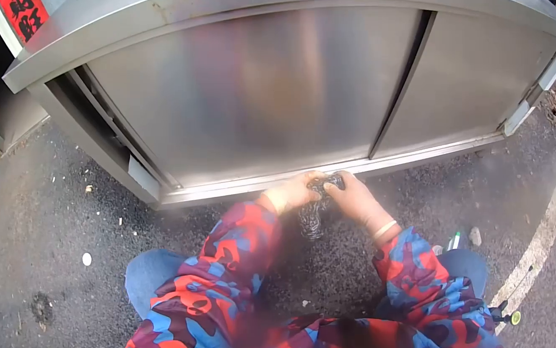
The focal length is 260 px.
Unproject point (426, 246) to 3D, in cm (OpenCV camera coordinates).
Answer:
(24.8, 12.7, 36.8)

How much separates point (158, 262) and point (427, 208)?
0.941 meters

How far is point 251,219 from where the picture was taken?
442 millimetres

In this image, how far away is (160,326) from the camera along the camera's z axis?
0.779 ft

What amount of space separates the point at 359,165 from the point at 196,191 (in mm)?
520

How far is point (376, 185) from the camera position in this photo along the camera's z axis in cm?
95.1

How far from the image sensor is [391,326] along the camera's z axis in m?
0.228

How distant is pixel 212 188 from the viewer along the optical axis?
0.783 m

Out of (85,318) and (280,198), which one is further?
(85,318)

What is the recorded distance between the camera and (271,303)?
0.782 m

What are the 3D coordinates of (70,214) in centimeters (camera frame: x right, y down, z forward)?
(-106.8, 23.5, 99.0)

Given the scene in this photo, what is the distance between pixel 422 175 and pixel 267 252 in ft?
2.747

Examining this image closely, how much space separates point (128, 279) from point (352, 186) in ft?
1.491

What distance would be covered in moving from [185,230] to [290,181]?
0.606m

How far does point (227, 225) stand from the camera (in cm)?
44.1

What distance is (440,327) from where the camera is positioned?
0.233 m

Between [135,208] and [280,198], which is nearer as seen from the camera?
[280,198]

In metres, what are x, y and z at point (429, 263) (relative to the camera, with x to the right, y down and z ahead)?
(0.238, 0.147, 0.338)

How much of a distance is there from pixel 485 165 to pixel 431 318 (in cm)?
106.5

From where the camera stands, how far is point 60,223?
97.2 centimetres
